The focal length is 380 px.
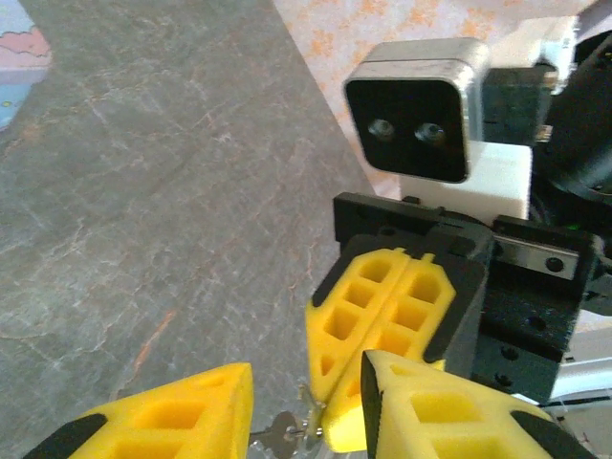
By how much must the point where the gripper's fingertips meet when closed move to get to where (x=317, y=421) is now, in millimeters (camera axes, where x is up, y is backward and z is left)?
(-20, -13, -4)

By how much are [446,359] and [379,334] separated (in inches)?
0.80

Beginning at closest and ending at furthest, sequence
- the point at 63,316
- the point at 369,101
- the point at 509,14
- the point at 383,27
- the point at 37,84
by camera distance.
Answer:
1. the point at 369,101
2. the point at 63,316
3. the point at 37,84
4. the point at 509,14
5. the point at 383,27

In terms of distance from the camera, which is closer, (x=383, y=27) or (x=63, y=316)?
(x=63, y=316)

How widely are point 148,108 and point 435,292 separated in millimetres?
340

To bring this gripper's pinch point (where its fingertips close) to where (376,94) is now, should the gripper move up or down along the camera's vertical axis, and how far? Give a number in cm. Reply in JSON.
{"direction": "up", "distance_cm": 7.8}

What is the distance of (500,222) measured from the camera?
0.474 feet

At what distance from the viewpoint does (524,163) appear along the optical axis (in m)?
0.130

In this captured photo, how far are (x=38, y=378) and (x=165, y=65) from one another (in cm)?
33.1

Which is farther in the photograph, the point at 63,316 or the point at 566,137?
the point at 63,316

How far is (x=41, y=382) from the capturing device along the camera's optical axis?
0.217 metres

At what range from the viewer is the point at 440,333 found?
11.1 centimetres

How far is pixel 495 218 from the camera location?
0.480 feet

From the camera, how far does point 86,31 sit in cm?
34.5

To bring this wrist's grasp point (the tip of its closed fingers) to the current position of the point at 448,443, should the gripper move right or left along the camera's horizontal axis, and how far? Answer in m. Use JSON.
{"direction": "right", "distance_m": 0.022}

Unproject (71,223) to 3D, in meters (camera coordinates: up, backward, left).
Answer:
(0.005, -0.266, 0.164)

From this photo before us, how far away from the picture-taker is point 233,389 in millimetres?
74

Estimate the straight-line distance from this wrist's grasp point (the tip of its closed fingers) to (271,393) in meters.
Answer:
0.278

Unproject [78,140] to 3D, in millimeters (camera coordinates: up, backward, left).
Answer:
(72, -296, 176)

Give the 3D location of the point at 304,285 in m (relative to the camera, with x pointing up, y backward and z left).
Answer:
(-0.065, -0.448, -0.004)

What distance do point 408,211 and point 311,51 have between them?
713 mm

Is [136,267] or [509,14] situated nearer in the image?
[136,267]

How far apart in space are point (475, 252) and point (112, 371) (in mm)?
238

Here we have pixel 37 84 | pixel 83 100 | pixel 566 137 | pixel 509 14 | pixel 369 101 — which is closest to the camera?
pixel 369 101

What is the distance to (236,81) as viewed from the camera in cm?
50.9

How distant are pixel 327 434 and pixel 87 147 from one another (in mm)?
291

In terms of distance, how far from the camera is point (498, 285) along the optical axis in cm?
14.6
